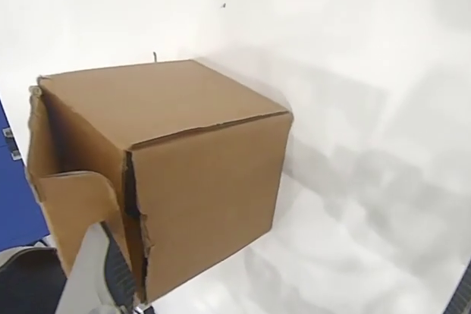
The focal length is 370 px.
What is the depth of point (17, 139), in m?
0.534
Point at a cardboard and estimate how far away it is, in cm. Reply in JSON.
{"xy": [167, 152], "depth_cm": 12.2}
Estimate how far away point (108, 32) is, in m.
0.254
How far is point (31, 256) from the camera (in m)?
0.154
